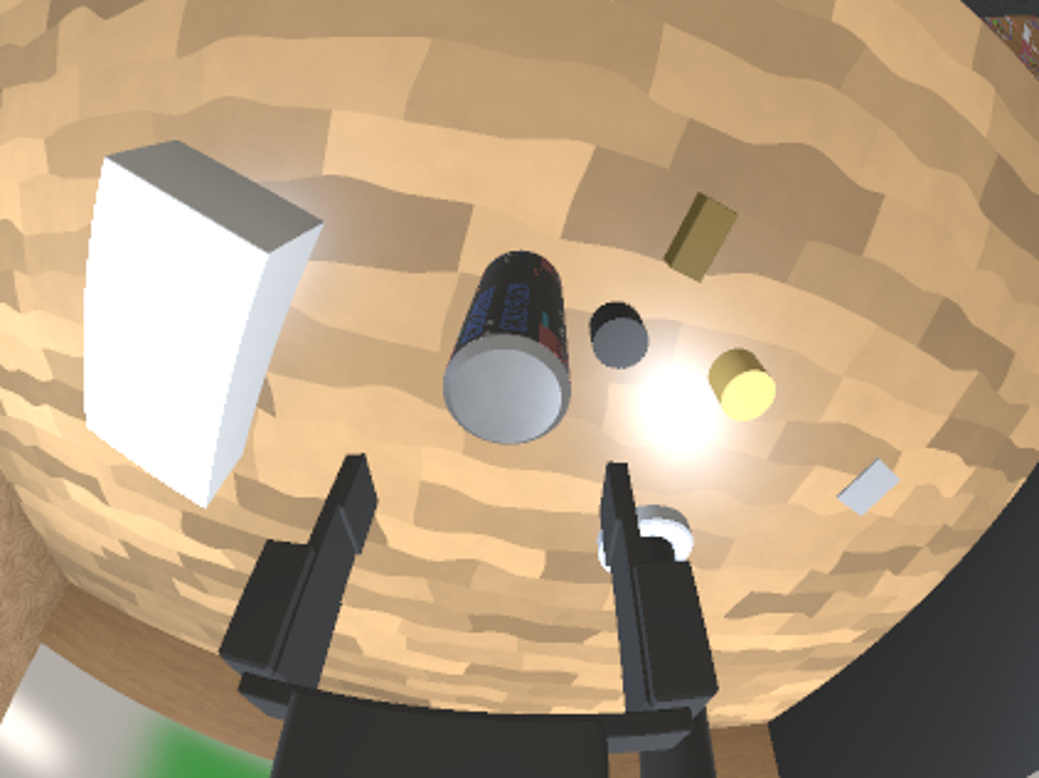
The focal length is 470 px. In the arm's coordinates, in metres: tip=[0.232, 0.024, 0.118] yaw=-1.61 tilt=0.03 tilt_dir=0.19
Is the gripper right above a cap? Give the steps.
Cap: at (619, 336)
Spot straight below the gripper: (496, 410)
Error right in the image: about 0.066 m
Error up in the image: about -0.013 m, after correcting for the viewing angle (in raw pixels, the point is above the landing spot)
Image right, in the arm's axes = (cos(yaw), sin(yaw)) = (cos(-1.61), sin(-1.61)) = (-0.039, -0.999)
Image up, in the arm's axes = (-sin(yaw), cos(yaw)) = (0.999, -0.039)
Move = error right * image right + error up * image up = 0.066 * (-0.039, -0.999) + (-0.013) * (0.999, -0.039) = (-0.016, -0.065) m
Goal = tip + move = (0.232, 0.024) + (-0.016, -0.065) = (0.216, -0.041) m
Distance to move = sqrt((-0.016)^2 + (-0.065)^2) = 0.067 m
Lined up (within 0.02 m)? 0.067 >= 0.02, so no
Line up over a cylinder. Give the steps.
Cylinder: at (742, 385)
Spot straight below the gripper: (496, 410)
Error right in the image: about 0.155 m
Error up in the image: about -0.043 m, after correcting for the viewing angle (in raw pixels, the point is above the landing spot)
Image right, in the arm's axes = (cos(yaw), sin(yaw)) = (cos(-1.61), sin(-1.61)) = (-0.039, -0.999)
Image up, in the arm's axes = (-sin(yaw), cos(yaw)) = (0.999, -0.039)
Move = error right * image right + error up * image up = 0.155 * (-0.039, -0.999) + (-0.043) * (0.999, -0.039) = (-0.049, -0.153) m
Goal = tip + move = (0.232, 0.024) + (-0.049, -0.153) = (0.183, -0.129) m
Distance to move = sqrt((-0.049)^2 + (-0.153)^2) = 0.161 m
Lined up to begin with (within 0.02 m)? 0.161 >= 0.02, so no
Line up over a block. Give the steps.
Block: at (700, 237)
Spot straight below the gripper: (496, 410)
Error right in the image: about 0.111 m
Error up in the image: about 0.051 m
Image right, in the arm's axes = (cos(yaw), sin(yaw)) = (cos(-1.61), sin(-1.61)) = (-0.039, -0.999)
Image up, in the arm's axes = (-sin(yaw), cos(yaw)) = (0.999, -0.039)
Move = error right * image right + error up * image up = 0.111 * (-0.039, -0.999) + 0.051 * (0.999, -0.039) = (0.047, -0.113) m
Goal = tip + move = (0.232, 0.024) + (0.047, -0.113) = (0.279, -0.089) m
Distance to move = sqrt(0.047^2 + (-0.113)^2) = 0.122 m
Lined up to begin with (within 0.02 m)? 0.122 >= 0.02, so no
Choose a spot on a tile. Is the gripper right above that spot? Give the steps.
Tile: at (867, 488)
Spot straight below the gripper: (496, 410)
Error right in the image: about 0.358 m
Error up in the image: about -0.176 m
Image right, in the arm's axes = (cos(yaw), sin(yaw)) = (cos(-1.61), sin(-1.61)) = (-0.039, -0.999)
Image up, in the arm's axes = (-sin(yaw), cos(yaw)) = (0.999, -0.039)
Move = error right * image right + error up * image up = 0.358 * (-0.039, -0.999) + (-0.176) * (0.999, -0.039) = (-0.190, -0.351) m
Goal = tip + move = (0.232, 0.024) + (-0.190, -0.351) = (0.042, -0.327) m
Distance to move = sqrt((-0.190)^2 + (-0.351)^2) = 0.399 m
Lined up (within 0.02 m)? 0.399 >= 0.02, so no
